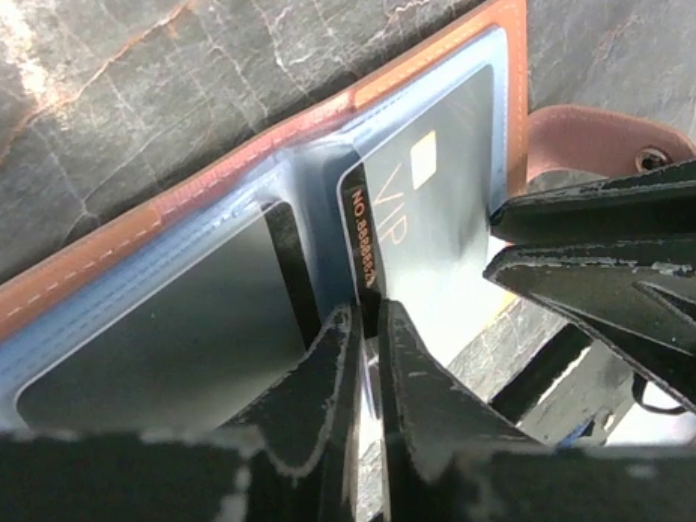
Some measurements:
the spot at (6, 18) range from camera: 8.2 centimetres
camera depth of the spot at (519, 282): 16.5 centimetres
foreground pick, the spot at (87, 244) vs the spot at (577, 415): the spot at (87, 244)
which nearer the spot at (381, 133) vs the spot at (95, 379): the spot at (95, 379)
